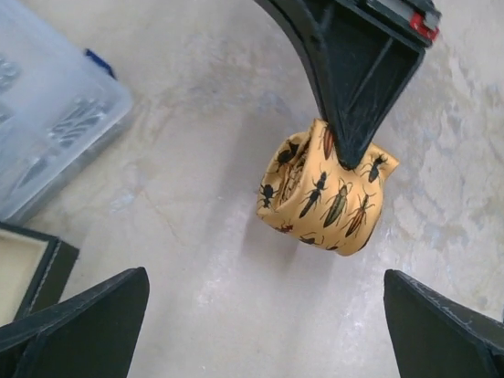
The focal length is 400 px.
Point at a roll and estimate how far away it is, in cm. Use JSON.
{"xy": [328, 193], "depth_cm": 24.4}
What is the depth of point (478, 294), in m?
0.369
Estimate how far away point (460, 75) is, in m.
0.432
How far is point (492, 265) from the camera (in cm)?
37.9
